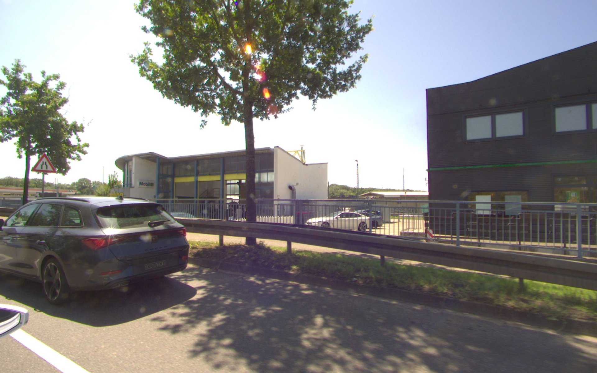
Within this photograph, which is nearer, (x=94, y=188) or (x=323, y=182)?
(x=323, y=182)

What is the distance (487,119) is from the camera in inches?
557

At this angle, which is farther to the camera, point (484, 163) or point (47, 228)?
point (484, 163)

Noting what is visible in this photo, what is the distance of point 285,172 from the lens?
1000 inches

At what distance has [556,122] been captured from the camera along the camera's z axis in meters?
12.9

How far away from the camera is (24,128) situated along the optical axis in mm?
14034

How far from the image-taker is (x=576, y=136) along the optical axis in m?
12.5

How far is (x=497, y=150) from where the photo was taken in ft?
45.2

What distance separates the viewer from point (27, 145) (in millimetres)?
13631

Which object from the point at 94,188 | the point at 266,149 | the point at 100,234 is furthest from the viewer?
the point at 94,188

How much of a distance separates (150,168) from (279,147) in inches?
563

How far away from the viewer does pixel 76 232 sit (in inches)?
162

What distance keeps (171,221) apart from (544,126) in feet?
50.2

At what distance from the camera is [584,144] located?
12.4 meters

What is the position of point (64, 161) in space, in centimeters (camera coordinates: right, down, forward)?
(-1062, -135, 1384)

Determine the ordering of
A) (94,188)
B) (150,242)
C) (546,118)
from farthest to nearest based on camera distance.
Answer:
(94,188)
(546,118)
(150,242)

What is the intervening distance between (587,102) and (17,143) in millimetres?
24909

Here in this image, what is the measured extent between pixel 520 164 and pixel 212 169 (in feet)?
74.2

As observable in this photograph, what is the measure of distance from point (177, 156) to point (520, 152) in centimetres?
2629

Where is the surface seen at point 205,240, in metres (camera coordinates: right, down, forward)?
(-2.75, 1.37, 8.97)

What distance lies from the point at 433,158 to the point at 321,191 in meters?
17.9

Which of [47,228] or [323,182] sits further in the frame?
[323,182]

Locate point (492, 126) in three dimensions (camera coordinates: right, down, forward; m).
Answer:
(8.90, -2.90, 14.04)
